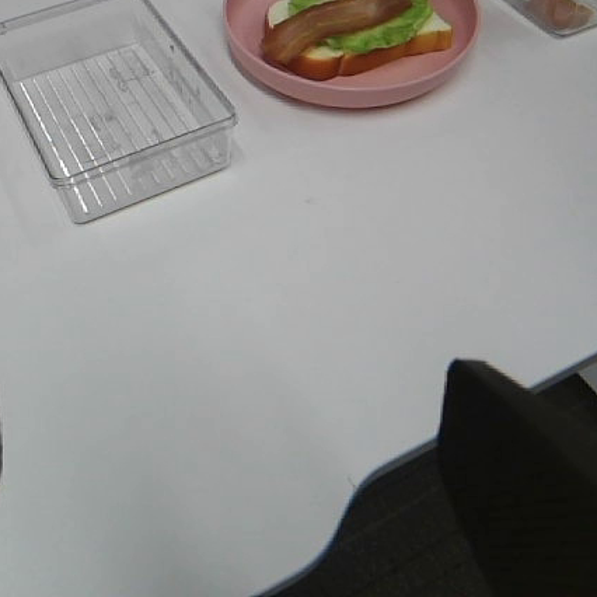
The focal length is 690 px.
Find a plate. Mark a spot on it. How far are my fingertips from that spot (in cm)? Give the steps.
Where the fingertips would meet: at (216, 411), depth ≈ 12.1 cm
Plate: at (402, 79), depth ≈ 54.8 cm
Forward = object depth − fingertip depth = 54.8 − 12.1 = 42.7 cm
Right of the fingertips ≈ 14.7 cm
Down from the fingertips ≈ -15.1 cm
Total distance = √(forward² + right² + down²) = √(42.7² + 14.7² + (-15.1)²) = 47.6 cm
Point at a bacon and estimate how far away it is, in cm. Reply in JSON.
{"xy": [374, 7], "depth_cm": 55.6}
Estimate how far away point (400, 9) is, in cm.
55.8
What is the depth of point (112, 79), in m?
0.573
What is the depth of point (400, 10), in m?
0.558
